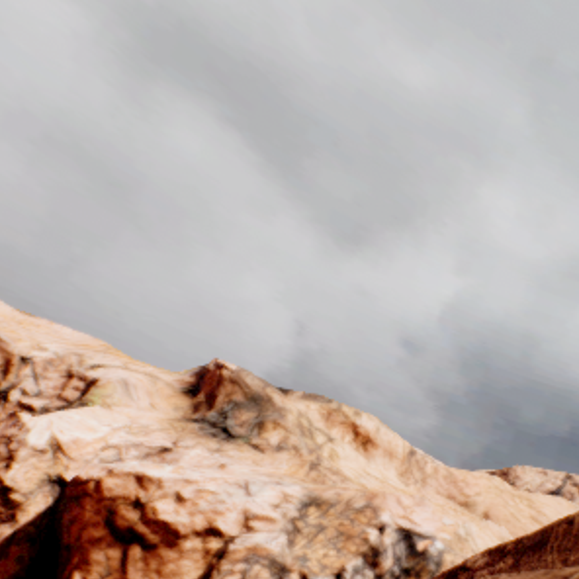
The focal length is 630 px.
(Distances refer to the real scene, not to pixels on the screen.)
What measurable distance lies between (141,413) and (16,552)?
39.3ft

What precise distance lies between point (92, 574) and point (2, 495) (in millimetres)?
6254

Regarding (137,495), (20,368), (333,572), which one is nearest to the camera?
(333,572)

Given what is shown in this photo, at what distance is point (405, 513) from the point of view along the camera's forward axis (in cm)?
2667

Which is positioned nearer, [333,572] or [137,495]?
[333,572]

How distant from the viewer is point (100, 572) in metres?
24.4

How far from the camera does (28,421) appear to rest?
31768mm

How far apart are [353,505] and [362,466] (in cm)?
1295

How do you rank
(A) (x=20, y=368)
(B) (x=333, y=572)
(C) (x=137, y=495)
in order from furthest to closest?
(A) (x=20, y=368), (C) (x=137, y=495), (B) (x=333, y=572)

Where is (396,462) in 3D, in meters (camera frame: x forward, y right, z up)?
(41.54, 7.35, -12.15)

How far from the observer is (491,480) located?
141ft

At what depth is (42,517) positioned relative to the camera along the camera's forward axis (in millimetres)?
27940

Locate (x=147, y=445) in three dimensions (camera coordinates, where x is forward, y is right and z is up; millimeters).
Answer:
(33646, -7296, -8455)

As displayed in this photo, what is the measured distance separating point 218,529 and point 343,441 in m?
17.4

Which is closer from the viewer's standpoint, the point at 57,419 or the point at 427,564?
the point at 427,564

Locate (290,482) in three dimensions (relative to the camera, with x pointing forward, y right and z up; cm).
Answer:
(3060, 4, -980)

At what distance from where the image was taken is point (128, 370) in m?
40.1

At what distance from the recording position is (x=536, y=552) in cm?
1216

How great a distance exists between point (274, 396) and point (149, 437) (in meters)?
8.81

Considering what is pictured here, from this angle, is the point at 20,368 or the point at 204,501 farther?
the point at 20,368

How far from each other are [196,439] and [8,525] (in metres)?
10.5

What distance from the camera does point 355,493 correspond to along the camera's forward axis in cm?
2721

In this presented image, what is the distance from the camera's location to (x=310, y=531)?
995 inches
